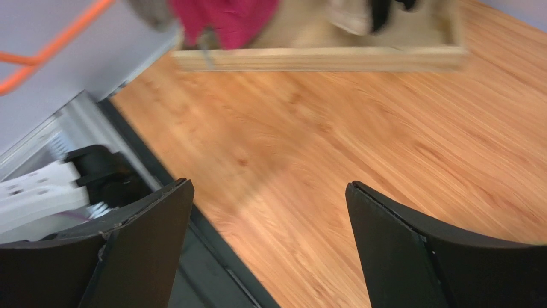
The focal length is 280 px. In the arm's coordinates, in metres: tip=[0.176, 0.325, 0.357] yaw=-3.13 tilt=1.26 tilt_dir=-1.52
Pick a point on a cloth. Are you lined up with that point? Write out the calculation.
Cloth: at (238, 17)
Spot straight below the gripper: (300, 238)
Error right in the picture ~ -0.088 m
Error up in the picture ~ 0.367 m
Picture right, in the arm's axes = (cos(yaw), sin(yaw)) = (cos(-3.13), sin(-3.13)) = (-1.000, -0.012)
Picture up, in the arm's axes = (-sin(yaw), cos(yaw)) = (0.012, -1.000)
Move = error right * picture right + error up * picture up = -0.088 * (-1.000, -0.012) + 0.367 * (0.012, -1.000) = (0.092, -0.366) m
New position = tip + move = (0.176, 0.325) + (0.092, -0.366) = (0.268, -0.041) m
Length of the move = sqrt(0.092**2 + (-0.366)**2) = 0.377 m
Lined up (within 0.02 m)? 0.377 >= 0.02, so no
